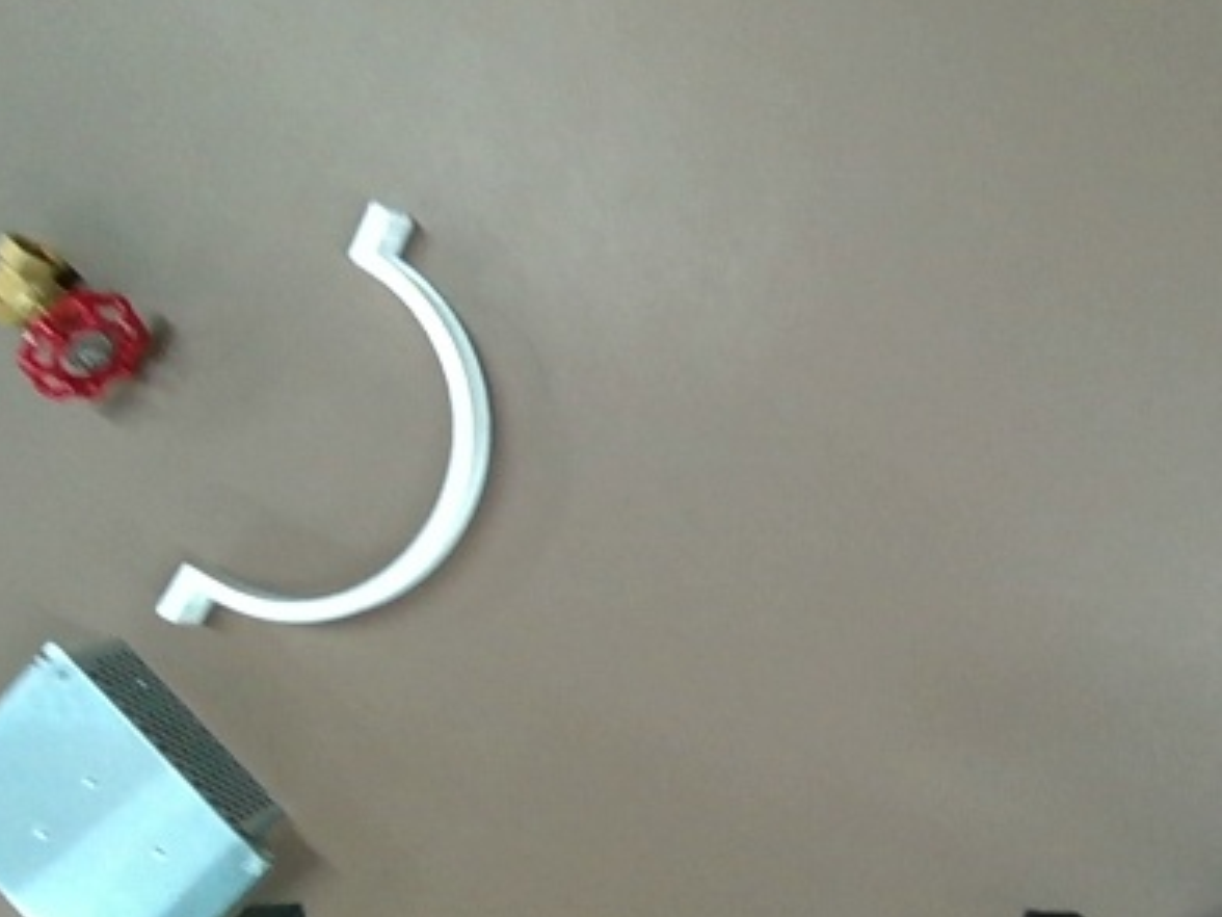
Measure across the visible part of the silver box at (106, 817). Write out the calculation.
Real span ≈ 10.5 cm
Opposite edges: (14, 905), (202, 727)
Span in the image = √((202 − 14)² + (905 − 727)²) = 259 px
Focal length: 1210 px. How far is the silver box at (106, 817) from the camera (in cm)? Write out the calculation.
Distance from the camera = focal length × real span ÷ span in the image = 1210 × 10.5 ÷ 259 = 49.1 cm
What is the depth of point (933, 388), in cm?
49.5
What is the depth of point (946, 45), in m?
0.486
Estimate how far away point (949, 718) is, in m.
0.502
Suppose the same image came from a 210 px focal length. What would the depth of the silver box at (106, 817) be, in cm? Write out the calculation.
Distance from the camera = focal length × real span ÷ span in the image = 210 × 10.5 ÷ 259 = 8.5 cm
